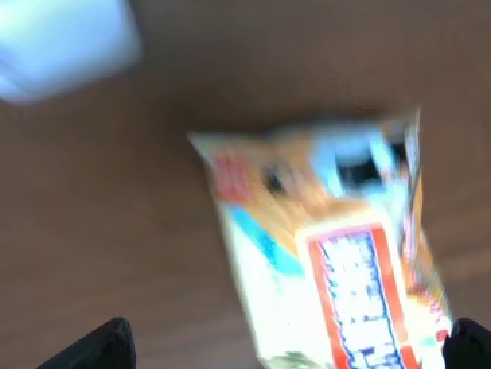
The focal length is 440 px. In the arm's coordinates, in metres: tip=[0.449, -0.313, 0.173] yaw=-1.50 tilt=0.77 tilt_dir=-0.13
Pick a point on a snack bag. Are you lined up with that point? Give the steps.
Snack bag: pixel (318, 185)
Going straight down, the gripper lands at: (229, 331)
Gap right in the image ≈ 0.041 m
Gap up in the image ≈ 0.077 m
Image right, in the arm's axes = (cos(yaw), sin(yaw)) = (cos(-1.50), sin(-1.50)) = (0.071, -0.997)
Image up, in the arm's axes = (-sin(yaw), cos(yaw)) = (0.997, 0.071)
Move = gap right · image right + gap up · image up = 0.041 · (0.071, -0.997) + 0.077 · (0.997, 0.071) = (0.080, -0.035) m
New position = tip + move = (0.449, -0.313) + (0.080, -0.035) = (0.529, -0.348) m
Distance to move = √(0.080² + (-0.035)²) = 0.087 m
Lined up (within 0.02 m)? 0.087 ≥ 0.02, so no
